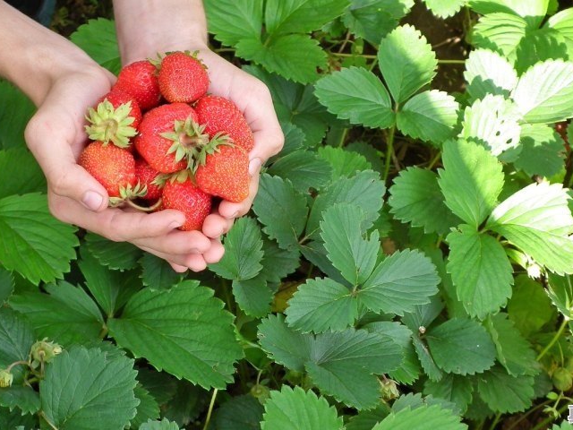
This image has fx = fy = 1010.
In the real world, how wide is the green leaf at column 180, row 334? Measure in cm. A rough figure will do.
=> 6 cm.
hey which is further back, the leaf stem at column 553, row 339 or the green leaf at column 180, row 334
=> The leaf stem.
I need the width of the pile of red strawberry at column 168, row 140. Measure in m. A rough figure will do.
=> 0.12 m.
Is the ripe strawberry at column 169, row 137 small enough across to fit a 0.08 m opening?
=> Yep.
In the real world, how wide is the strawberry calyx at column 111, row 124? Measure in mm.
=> 35 mm.
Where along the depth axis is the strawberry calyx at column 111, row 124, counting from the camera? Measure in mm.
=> 677 mm.
